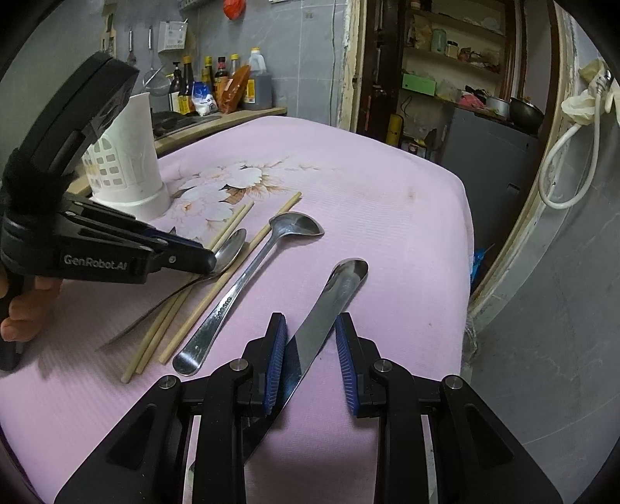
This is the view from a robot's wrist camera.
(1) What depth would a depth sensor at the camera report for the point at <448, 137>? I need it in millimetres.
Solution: 808mm
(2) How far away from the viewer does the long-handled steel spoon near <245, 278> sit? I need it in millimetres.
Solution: 154mm
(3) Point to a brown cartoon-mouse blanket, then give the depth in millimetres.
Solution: brown cartoon-mouse blanket not found
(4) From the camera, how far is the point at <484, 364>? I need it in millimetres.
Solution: 682mm
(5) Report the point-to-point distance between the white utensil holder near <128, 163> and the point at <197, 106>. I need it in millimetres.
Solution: 748mm
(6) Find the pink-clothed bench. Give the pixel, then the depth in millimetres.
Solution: <348, 186>, 259mm
